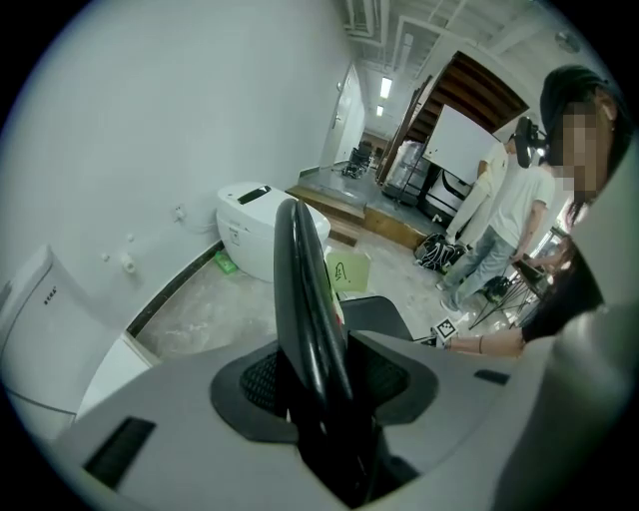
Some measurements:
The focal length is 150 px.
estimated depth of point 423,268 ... 1647 mm
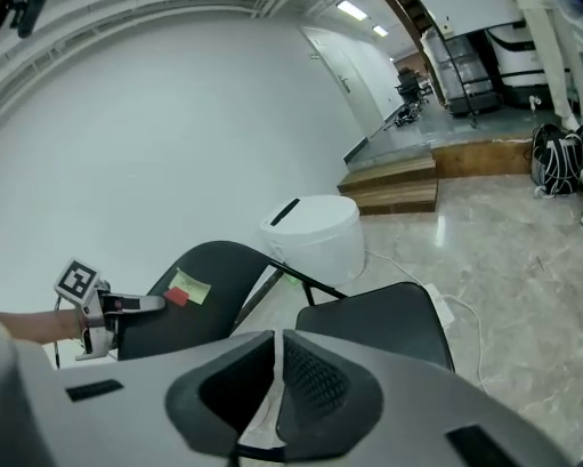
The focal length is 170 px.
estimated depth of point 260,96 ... 1390 mm
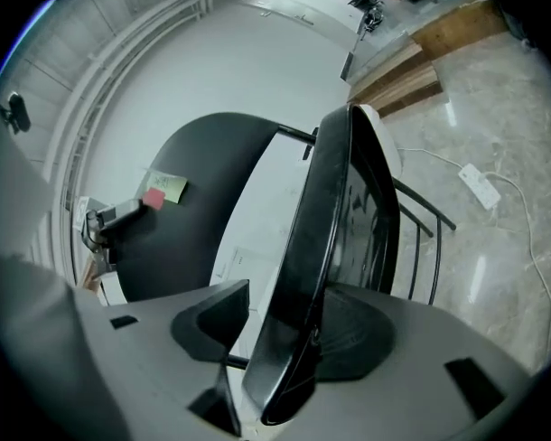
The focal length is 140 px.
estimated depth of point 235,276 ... 830 mm
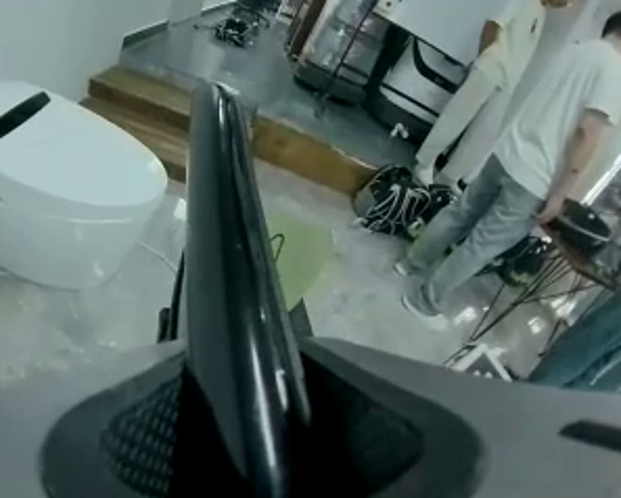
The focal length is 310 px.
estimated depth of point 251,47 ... 2937 mm
